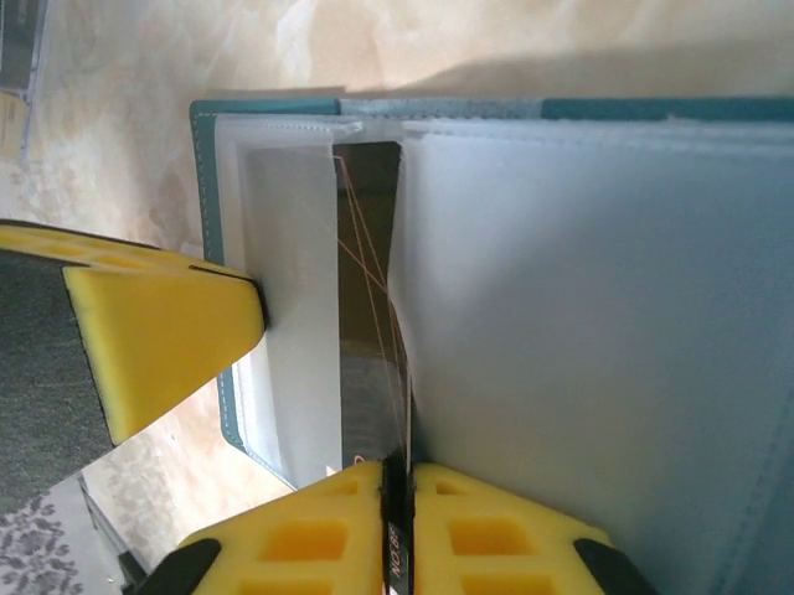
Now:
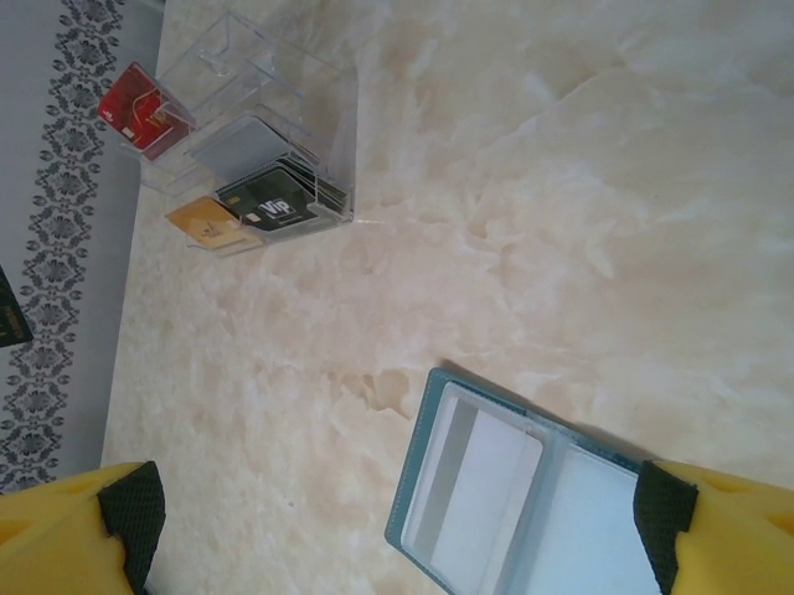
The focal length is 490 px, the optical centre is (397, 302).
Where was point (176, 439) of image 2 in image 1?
hidden
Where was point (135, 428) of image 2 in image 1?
hidden
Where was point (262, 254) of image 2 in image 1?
[37, 123]
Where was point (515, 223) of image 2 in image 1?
out of view
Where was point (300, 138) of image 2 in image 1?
out of view
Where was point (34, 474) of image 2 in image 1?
hidden
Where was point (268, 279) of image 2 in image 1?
[51, 151]
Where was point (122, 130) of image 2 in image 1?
out of view
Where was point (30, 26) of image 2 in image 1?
out of view
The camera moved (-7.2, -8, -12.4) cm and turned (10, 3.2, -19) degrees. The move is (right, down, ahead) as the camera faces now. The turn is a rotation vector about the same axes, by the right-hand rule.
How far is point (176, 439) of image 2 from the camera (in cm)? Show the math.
Same point in image 1: hidden, so can't triangulate
Depth ≈ 49.3 cm
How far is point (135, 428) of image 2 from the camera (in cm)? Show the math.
Same point in image 1: hidden, so can't triangulate
Depth ≈ 57.5 cm
